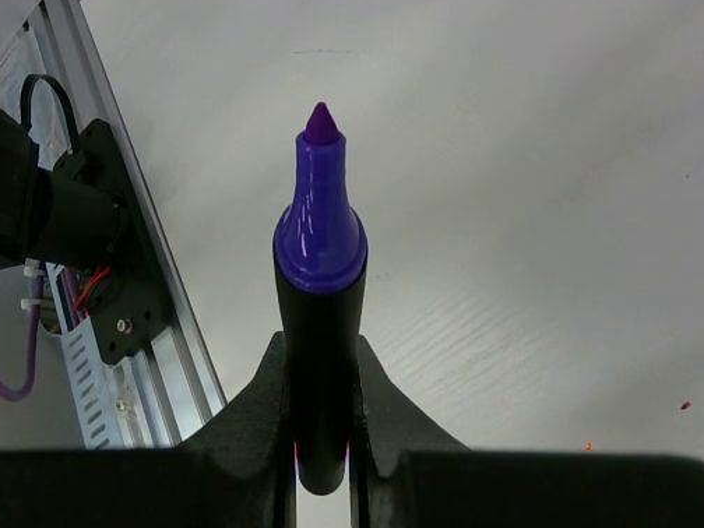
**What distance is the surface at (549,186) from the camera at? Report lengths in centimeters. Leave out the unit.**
25.7

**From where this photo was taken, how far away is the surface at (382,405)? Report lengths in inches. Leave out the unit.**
3.8

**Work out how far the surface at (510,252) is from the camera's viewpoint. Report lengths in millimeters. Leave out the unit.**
260

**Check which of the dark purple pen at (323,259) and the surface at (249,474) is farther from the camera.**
dark purple pen at (323,259)

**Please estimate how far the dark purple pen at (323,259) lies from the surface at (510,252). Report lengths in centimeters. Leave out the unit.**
19.0

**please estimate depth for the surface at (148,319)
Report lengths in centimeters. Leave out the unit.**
36.3

